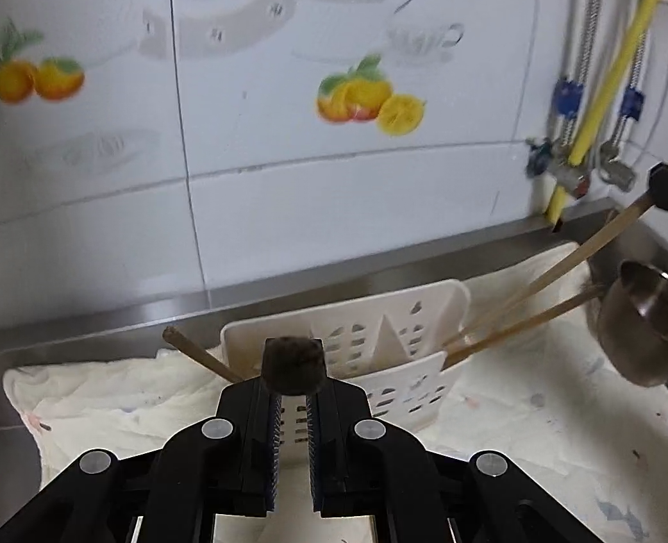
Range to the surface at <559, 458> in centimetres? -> 33.9
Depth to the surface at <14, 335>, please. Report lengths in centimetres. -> 26.4
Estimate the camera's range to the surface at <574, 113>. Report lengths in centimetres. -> 34.3
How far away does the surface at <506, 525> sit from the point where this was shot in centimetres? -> 5.4
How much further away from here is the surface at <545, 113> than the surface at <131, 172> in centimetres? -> 13.4
